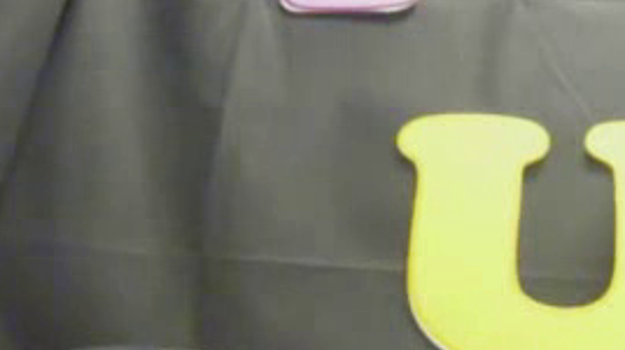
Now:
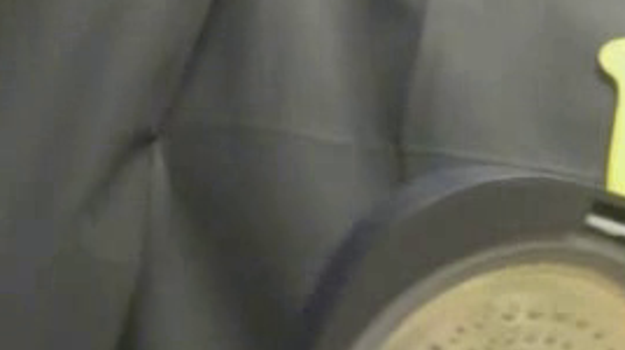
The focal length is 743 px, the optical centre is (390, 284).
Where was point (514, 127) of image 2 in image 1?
[312, 224]
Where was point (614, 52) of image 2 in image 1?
[412, 133]
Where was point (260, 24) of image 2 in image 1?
[68, 133]
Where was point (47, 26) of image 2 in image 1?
out of view
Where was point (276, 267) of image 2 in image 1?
out of view
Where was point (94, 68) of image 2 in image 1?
out of view
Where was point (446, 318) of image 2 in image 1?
out of view
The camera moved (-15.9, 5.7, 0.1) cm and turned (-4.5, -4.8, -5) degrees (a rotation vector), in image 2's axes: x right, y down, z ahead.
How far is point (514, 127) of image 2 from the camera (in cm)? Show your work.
Match in image 1: (312, 224)
Lens distortion: too large to triangulate
Estimated depth ≈ 88.6 cm
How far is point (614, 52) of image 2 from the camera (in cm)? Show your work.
Match in image 1: (412, 133)
Lens distortion: too large to triangulate
Estimated depth ≈ 87.7 cm
